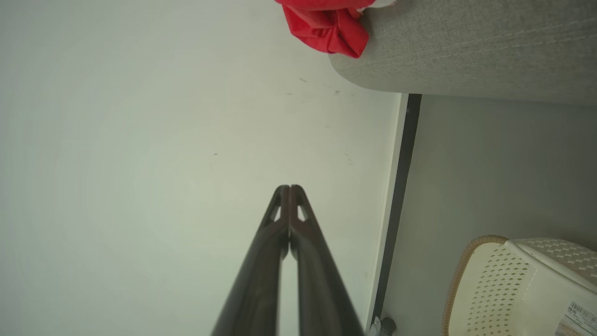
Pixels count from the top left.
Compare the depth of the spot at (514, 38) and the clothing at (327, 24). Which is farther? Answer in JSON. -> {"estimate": "clothing at (327, 24)"}
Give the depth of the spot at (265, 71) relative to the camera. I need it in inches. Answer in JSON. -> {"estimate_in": 22.0}
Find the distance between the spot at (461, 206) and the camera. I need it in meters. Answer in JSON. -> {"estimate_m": 0.544}
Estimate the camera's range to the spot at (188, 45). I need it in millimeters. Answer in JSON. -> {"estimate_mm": 510}
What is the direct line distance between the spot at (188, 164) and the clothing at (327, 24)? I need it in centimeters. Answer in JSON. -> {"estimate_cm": 53.3}
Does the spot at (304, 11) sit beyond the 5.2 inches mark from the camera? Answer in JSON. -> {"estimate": true}
